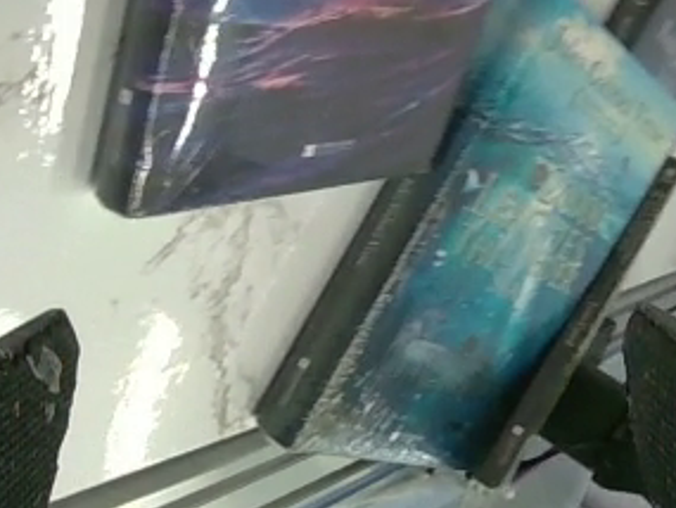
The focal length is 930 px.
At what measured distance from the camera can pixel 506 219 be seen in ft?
1.322

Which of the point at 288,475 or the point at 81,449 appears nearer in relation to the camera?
the point at 81,449

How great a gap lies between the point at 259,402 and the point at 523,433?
0.144 meters

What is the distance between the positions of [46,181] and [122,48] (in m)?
0.042

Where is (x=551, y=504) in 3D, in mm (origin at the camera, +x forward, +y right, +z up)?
(889, 203, -237)

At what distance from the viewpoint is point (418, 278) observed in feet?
1.251

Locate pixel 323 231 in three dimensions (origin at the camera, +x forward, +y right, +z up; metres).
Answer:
(0.366, -0.005, 0.009)

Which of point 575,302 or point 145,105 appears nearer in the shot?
point 145,105

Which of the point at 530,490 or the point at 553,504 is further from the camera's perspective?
the point at 553,504

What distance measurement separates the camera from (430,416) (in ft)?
1.432

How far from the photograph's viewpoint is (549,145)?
0.398 meters

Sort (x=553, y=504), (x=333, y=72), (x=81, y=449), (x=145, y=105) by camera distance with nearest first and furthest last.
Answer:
(x=145, y=105) < (x=333, y=72) < (x=81, y=449) < (x=553, y=504)

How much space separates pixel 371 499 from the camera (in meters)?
0.530

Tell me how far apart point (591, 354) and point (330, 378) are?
36.3cm

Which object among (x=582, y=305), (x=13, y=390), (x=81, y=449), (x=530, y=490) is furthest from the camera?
(x=530, y=490)

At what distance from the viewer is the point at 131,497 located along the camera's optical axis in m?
0.360

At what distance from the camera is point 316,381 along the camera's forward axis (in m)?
0.378

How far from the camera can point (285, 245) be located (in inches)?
13.89

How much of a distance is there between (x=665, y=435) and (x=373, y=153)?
0.211m

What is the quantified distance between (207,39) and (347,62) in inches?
2.39

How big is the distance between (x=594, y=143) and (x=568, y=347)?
11.4 centimetres

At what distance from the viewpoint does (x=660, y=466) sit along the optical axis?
0.130 metres

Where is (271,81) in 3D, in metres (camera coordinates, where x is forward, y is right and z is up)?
(0.269, -0.019, 0.050)
